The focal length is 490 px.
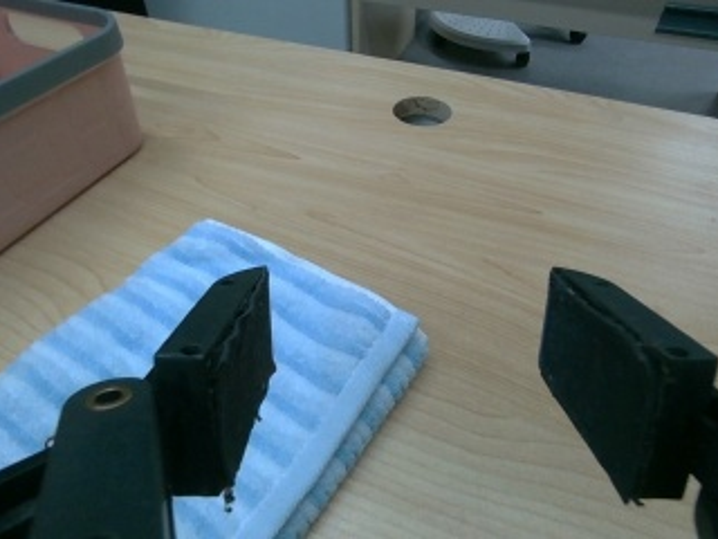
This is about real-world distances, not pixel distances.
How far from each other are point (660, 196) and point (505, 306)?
0.16m

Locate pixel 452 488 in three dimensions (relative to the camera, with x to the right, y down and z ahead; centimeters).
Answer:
(3.8, 8.8, 19.6)

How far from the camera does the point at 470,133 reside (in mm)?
382

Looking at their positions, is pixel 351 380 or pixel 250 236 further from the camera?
pixel 250 236

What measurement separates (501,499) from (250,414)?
0.490 ft

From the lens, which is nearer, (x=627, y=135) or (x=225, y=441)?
(x=225, y=441)

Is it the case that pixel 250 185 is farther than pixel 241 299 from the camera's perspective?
Yes

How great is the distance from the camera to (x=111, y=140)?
0.34 m

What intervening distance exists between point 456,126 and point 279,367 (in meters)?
0.26

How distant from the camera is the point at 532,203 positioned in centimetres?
32.1

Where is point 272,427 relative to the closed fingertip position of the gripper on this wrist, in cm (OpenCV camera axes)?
(-4.6, 5.9, 9.1)

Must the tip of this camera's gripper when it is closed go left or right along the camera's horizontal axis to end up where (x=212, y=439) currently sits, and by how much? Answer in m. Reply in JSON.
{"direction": "left", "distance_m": 0.031}

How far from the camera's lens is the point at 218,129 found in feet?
1.28

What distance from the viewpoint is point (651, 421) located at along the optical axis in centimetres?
6.7

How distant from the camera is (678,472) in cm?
6.8

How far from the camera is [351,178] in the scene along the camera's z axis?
342 millimetres

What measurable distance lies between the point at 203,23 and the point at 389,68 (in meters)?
1.31

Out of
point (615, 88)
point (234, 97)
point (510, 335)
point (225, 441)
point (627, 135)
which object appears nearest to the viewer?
point (225, 441)

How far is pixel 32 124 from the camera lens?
281 mm

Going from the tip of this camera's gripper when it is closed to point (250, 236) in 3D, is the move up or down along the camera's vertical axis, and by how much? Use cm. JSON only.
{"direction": "up", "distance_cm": 2.4}

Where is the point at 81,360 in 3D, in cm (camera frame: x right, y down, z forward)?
(-12.3, 4.1, 21.8)

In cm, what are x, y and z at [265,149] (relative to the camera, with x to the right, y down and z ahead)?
(-7.0, -9.1, 36.9)

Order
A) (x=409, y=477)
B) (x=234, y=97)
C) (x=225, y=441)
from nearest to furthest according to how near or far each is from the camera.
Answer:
(x=225, y=441) → (x=409, y=477) → (x=234, y=97)

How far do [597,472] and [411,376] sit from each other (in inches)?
3.38

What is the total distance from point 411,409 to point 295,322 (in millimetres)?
69

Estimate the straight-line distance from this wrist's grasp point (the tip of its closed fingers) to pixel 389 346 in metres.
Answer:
0.11

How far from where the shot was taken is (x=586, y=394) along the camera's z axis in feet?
0.27
